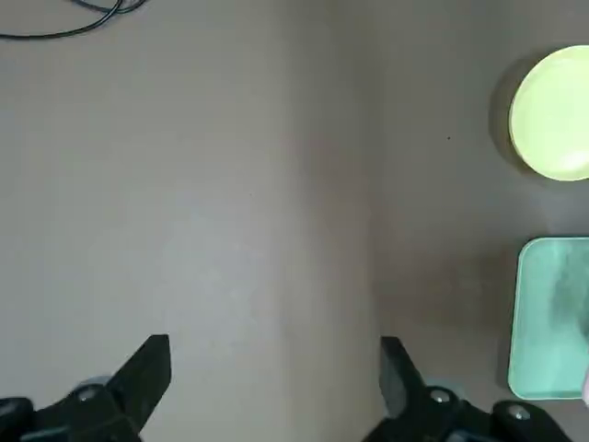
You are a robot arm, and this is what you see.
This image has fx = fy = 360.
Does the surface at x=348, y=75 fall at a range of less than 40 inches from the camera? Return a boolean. True
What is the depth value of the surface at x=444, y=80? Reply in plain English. Estimated at 20.0 inches.
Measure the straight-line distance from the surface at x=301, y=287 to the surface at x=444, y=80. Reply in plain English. roughly 14.4 inches
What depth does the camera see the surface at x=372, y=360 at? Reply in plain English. 22.2 inches or so.
